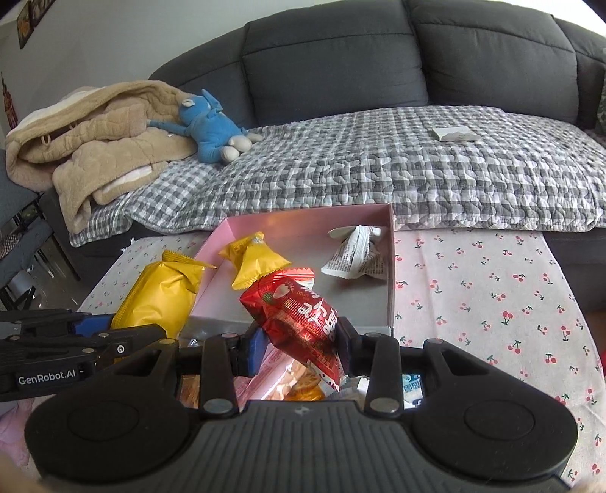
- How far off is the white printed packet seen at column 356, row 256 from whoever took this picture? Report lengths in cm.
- 29.9 cm
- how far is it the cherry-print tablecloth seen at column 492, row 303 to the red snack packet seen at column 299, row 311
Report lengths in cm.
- 23.3 cm
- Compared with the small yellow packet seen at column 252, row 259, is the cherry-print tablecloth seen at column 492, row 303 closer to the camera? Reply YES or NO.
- YES
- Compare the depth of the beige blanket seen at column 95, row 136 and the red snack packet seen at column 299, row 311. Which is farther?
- the beige blanket
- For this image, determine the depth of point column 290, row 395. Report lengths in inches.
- 7.9 in
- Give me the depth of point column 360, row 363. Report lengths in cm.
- 9.5 cm
